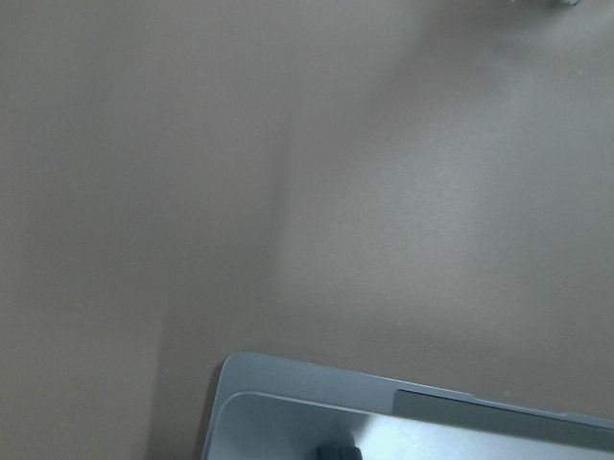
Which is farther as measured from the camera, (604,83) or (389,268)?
(604,83)

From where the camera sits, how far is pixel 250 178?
24.0 cm

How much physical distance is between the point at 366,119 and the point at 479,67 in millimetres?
88

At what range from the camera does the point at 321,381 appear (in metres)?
0.217

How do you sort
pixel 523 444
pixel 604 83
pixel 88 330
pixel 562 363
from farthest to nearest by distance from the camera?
pixel 604 83 > pixel 562 363 > pixel 523 444 > pixel 88 330

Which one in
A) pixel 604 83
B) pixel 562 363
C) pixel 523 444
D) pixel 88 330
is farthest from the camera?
pixel 604 83

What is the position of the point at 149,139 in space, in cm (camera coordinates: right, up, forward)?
(-8.3, 4.9, 23.4)

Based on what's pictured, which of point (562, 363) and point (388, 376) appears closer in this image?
point (388, 376)

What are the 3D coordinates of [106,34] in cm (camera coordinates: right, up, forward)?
(-10.9, 10.8, 24.2)

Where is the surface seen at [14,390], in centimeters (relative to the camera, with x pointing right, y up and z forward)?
(-13.0, -7.0, 19.8)

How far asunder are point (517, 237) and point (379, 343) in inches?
4.23

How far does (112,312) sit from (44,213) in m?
0.059

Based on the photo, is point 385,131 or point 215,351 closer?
point 215,351

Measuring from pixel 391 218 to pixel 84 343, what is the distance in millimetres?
168

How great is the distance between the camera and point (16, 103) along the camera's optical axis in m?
0.225

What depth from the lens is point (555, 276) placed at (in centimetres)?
26.4

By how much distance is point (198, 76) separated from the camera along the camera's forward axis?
24.7 centimetres

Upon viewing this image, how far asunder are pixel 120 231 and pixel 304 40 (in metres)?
0.152

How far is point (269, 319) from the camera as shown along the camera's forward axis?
0.742 feet

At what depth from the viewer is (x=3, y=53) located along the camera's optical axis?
9.01 inches

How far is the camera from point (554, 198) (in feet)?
0.904

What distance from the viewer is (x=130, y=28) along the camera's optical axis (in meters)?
0.246

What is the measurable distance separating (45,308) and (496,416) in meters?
0.229
